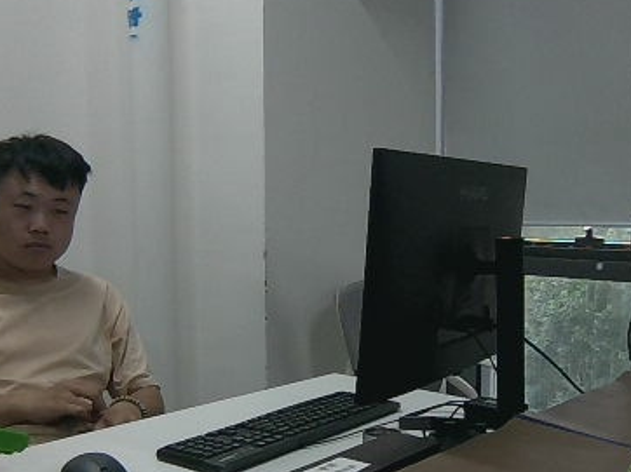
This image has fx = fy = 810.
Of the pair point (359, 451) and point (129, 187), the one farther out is point (129, 187).
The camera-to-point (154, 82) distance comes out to 243 cm.
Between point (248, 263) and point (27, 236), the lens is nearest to point (27, 236).
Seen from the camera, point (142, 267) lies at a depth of 246 cm.
